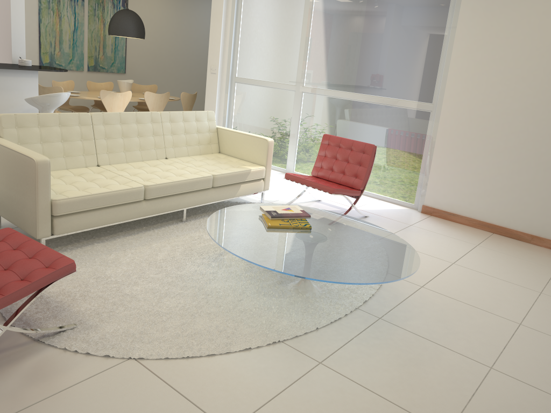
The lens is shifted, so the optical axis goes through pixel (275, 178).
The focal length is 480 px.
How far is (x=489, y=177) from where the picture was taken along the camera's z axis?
5135mm

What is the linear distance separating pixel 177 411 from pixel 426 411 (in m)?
1.17

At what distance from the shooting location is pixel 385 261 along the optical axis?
300cm

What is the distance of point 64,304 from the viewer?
2.86m

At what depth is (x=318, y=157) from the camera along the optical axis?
18.0 feet

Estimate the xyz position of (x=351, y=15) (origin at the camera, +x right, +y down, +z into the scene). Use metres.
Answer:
(0.96, -2.05, 6.01)

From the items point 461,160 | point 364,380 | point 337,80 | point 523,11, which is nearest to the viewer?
point 364,380

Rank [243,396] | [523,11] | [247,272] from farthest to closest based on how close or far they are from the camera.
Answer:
[523,11] > [247,272] > [243,396]

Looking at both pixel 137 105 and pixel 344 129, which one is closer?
pixel 344 129

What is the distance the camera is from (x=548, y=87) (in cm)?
469

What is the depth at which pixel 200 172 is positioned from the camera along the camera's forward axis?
15.2ft

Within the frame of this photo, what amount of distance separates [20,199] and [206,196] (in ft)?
5.33

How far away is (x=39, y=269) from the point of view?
248 cm

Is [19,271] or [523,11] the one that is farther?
[523,11]

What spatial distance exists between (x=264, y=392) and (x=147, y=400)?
0.54 meters

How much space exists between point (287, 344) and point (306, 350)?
0.11 metres

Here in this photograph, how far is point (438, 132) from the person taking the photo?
17.8ft

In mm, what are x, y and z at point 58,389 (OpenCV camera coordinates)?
(-989, 963, 2175)

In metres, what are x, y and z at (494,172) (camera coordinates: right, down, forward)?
(2.35, -0.06, 5.09)

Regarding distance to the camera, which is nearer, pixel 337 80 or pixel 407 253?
pixel 407 253

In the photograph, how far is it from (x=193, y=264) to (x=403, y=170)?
10.5ft

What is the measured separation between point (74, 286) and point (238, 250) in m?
1.11

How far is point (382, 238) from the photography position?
3.42 meters
